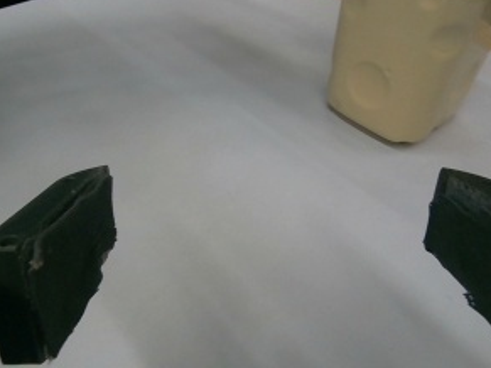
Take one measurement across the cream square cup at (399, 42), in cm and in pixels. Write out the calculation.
Physical span: about 9.3 cm
Edges: (336, 32), (484, 56)
Apparent span = sqrt((484 - 336)^2 + (56 - 32)^2) = 150 px
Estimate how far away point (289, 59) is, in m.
0.347
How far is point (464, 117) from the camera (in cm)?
28.2
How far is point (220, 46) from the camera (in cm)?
37.0
